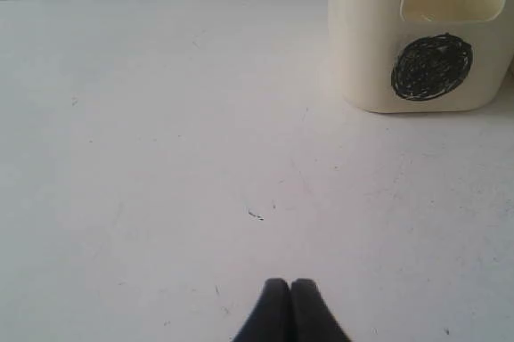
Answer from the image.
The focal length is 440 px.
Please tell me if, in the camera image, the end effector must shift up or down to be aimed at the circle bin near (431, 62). up
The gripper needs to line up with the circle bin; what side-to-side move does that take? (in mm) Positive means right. 124
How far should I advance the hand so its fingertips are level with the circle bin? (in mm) 291
